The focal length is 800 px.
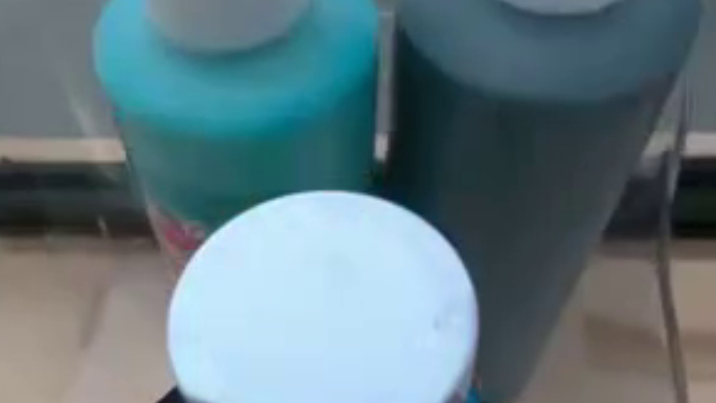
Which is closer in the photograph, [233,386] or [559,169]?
[233,386]

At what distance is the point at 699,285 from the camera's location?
27.2 cm

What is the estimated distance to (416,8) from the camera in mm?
141

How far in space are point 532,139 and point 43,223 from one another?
20.2 centimetres

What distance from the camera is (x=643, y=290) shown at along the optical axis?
0.886ft

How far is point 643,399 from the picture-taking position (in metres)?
0.249

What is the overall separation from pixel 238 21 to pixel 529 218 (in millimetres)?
71

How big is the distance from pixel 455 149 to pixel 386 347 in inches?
3.33

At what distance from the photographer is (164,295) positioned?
266mm

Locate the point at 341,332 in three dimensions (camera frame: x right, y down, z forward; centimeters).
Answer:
(-0.2, 1.1, 6.8)

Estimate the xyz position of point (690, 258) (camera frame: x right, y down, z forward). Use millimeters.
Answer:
(107, 19, 277)

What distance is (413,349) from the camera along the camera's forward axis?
6.7 centimetres

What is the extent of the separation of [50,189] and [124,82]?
0.536 ft

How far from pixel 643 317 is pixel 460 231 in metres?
0.124

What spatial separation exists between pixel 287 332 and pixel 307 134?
0.065m

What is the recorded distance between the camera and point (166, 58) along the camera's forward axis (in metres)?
0.128

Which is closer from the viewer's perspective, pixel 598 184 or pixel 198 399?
pixel 198 399

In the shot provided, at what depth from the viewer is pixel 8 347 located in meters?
0.253

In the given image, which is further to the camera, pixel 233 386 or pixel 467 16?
pixel 467 16

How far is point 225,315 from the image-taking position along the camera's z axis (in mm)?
69

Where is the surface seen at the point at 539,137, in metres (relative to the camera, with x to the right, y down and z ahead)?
(0.029, -0.010, 0.139)
